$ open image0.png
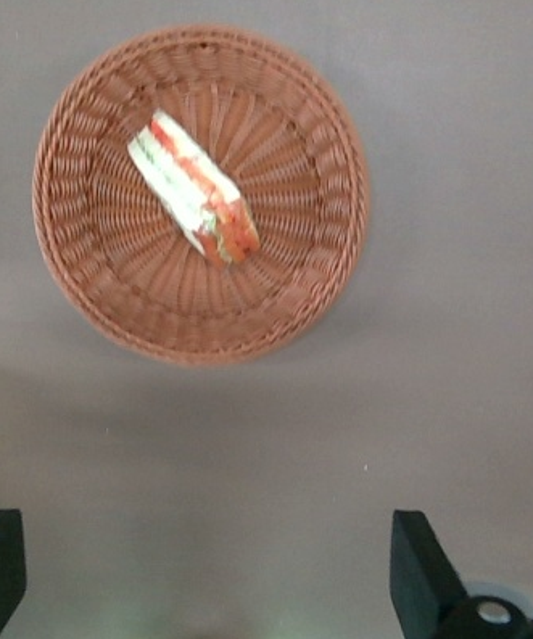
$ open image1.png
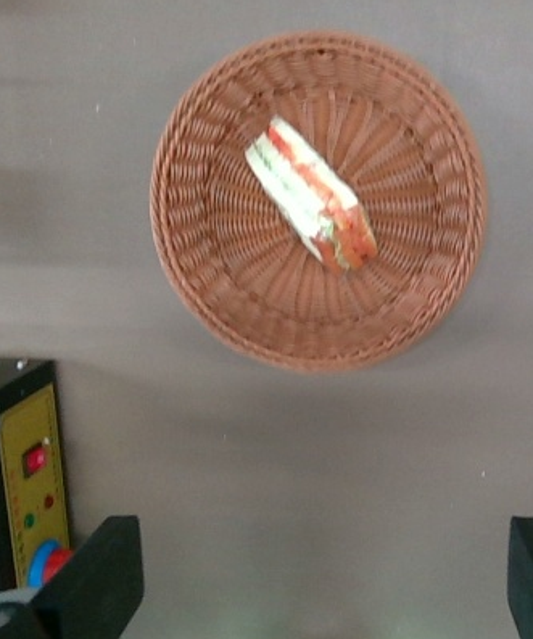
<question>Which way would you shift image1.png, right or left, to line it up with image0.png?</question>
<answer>left</answer>
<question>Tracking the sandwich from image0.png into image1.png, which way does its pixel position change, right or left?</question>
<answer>right</answer>
